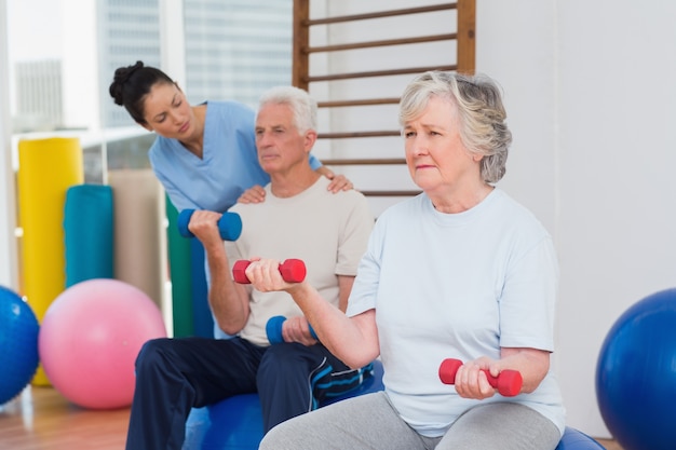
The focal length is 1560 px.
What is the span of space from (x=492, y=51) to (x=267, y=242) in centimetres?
145

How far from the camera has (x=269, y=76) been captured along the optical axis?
23.1ft

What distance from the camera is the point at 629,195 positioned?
196 inches

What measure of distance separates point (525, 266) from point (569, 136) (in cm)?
249

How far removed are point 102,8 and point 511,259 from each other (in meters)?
4.97

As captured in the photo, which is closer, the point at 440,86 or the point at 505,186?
the point at 440,86

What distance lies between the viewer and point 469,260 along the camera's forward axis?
2.78 metres

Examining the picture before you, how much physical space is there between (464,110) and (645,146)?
2.27 m

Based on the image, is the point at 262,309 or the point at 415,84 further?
the point at 262,309

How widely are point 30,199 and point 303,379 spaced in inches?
145

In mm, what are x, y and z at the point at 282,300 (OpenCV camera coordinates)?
(-147, 200, 4109)

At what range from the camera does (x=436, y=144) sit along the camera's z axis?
2798 millimetres

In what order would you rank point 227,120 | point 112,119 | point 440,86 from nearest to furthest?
point 440,86
point 227,120
point 112,119

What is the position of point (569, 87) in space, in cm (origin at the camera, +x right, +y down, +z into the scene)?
(76, -45, 511)

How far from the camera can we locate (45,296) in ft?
22.9

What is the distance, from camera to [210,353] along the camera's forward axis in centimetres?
391

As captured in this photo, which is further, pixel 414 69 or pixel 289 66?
pixel 289 66

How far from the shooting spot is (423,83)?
9.26ft

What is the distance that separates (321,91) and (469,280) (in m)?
3.39

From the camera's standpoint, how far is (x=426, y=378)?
2.77m

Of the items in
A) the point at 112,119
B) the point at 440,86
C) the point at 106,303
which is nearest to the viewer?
the point at 440,86

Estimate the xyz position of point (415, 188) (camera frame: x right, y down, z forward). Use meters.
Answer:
(0.29, -0.14, 5.76)

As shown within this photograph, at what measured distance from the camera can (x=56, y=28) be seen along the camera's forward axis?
7.54 m
